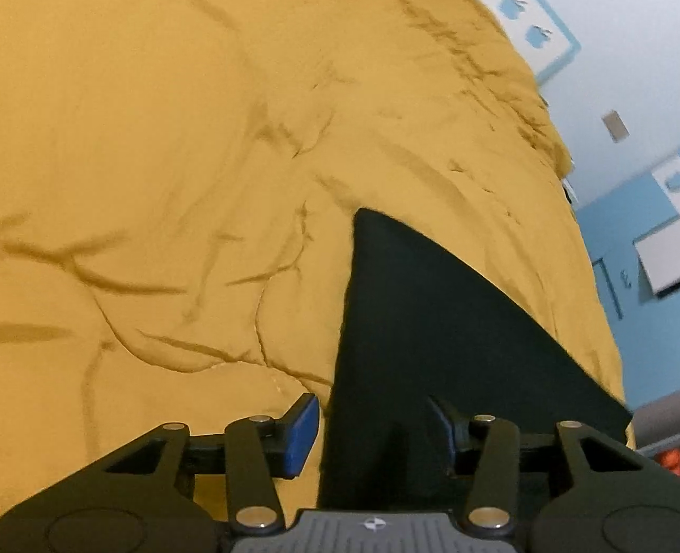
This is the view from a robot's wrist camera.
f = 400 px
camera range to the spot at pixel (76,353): 0.120 meters.
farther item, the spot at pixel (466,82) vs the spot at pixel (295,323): The spot at pixel (466,82).
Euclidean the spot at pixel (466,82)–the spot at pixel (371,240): 0.769 meters.
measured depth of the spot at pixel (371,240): 0.253 meters.
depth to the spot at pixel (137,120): 0.190 meters.
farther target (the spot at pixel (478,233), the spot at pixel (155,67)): The spot at pixel (478,233).
